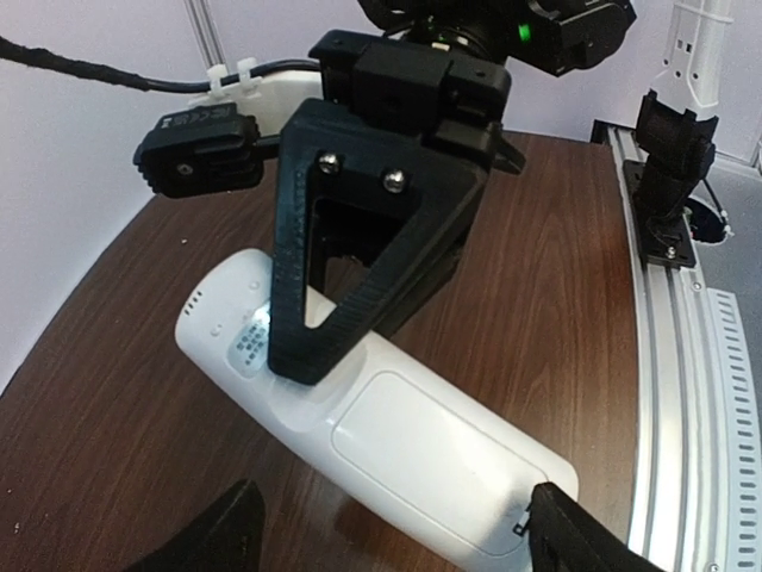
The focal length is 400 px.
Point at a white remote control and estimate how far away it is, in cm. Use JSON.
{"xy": [411, 447], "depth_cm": 10.0}
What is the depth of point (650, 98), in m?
0.315
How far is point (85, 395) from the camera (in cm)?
34.5
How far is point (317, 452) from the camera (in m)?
0.104
